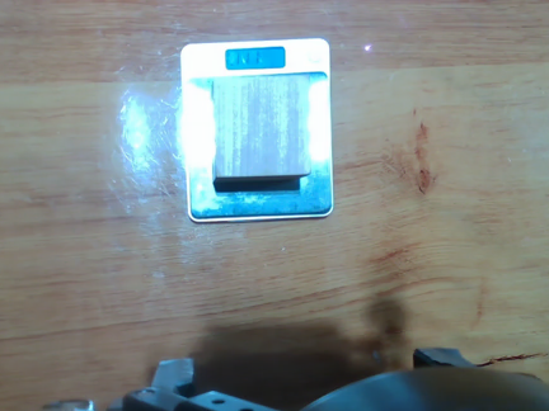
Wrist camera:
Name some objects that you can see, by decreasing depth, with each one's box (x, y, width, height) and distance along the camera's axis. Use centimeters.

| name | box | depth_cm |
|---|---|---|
| gray wooden block | [212, 75, 99, 105] | 35.8 |
| silver digital scale | [179, 38, 154, 184] | 35.8 |

